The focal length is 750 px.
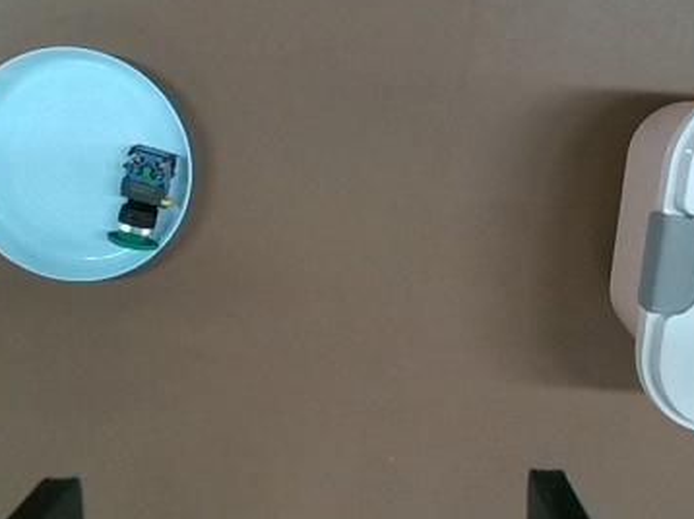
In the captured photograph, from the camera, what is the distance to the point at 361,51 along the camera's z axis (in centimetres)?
58.1

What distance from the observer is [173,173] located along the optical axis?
585 millimetres

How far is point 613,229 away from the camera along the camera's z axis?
0.62 metres

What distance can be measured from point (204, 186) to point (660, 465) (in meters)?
0.47

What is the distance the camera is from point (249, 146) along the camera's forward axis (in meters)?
0.60

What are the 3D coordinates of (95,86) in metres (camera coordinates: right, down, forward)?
(-0.197, -0.137, 0.583)

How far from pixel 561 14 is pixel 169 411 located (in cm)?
46.3

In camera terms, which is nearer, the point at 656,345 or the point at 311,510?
the point at 656,345

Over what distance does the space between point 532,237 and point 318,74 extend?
0.22 meters

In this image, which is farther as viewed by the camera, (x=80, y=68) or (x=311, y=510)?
(x=311, y=510)

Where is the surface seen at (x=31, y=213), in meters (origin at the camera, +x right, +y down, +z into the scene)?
(-0.255, -0.037, 0.609)

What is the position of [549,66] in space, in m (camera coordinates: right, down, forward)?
(0.161, -0.154, 0.586)

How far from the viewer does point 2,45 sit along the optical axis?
22.64 inches

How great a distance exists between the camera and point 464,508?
2.266ft

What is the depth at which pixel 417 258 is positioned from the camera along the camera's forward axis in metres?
0.63

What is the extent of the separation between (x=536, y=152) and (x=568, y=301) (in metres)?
0.13

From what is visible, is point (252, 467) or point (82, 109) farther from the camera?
point (252, 467)

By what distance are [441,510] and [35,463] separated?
1.180 ft

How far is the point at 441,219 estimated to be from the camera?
0.62 metres

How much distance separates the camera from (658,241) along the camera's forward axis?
476 millimetres

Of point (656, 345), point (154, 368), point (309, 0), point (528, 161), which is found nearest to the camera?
point (656, 345)

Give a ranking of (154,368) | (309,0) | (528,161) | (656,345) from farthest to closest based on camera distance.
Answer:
(154,368), (528,161), (309,0), (656,345)

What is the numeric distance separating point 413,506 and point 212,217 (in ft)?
1.03
